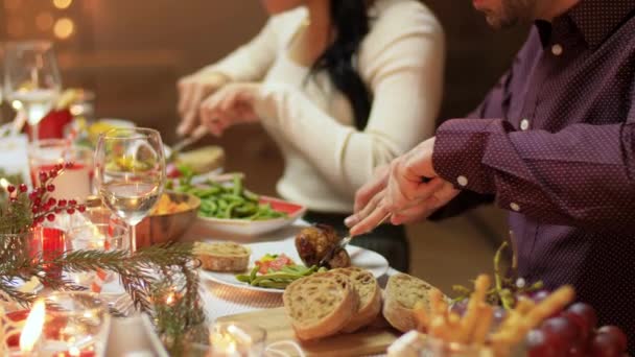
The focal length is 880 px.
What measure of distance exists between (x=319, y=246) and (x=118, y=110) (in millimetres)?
4432

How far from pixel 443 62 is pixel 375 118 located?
27cm

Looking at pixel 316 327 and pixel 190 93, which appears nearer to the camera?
pixel 316 327

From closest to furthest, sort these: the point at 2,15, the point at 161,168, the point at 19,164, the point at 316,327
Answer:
the point at 316,327, the point at 161,168, the point at 19,164, the point at 2,15

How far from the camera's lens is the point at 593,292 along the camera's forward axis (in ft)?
4.64

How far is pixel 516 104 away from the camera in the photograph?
5.74 ft

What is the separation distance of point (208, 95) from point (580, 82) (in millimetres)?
1271

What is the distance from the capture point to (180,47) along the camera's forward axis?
5645mm

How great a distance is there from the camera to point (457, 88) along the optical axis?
16.1 feet

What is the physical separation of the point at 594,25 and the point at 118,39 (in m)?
4.55

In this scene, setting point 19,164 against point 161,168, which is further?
point 19,164

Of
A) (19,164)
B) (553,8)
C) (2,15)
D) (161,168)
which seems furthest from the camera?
(2,15)

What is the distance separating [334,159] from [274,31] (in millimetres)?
750

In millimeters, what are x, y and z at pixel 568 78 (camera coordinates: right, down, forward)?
(418, -166, 1457)

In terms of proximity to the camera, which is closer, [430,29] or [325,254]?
[325,254]

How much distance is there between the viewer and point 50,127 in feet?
7.97

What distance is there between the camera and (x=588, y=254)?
1.40 meters

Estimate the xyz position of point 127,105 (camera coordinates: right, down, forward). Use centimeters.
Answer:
(-120, -46, 552)

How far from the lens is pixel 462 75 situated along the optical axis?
16.3 feet

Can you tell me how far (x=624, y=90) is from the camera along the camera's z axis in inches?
54.5

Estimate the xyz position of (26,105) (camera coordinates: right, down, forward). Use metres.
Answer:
(-0.73, -0.18, 2.21)

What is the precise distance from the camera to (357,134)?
6.85 feet

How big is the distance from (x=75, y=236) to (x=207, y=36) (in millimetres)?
4566
